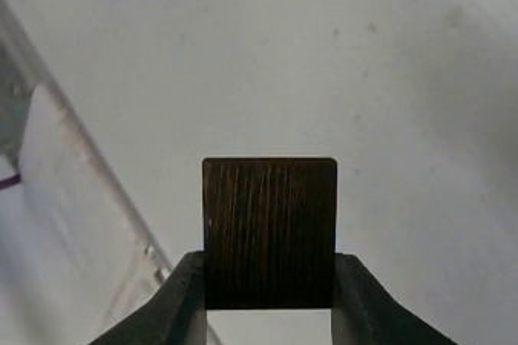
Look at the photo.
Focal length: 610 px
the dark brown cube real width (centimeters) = 2.8
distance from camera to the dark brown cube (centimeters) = 12.9
